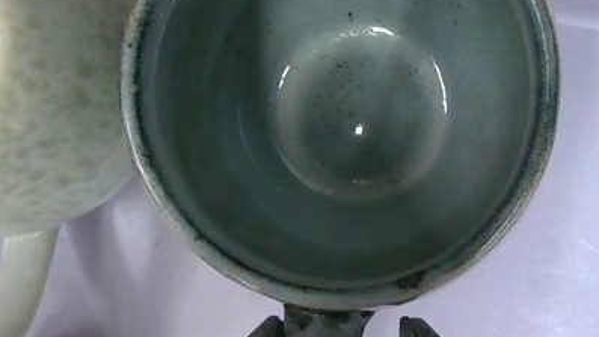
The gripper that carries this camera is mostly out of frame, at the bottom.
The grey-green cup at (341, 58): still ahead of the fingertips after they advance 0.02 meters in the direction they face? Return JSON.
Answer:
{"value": true}
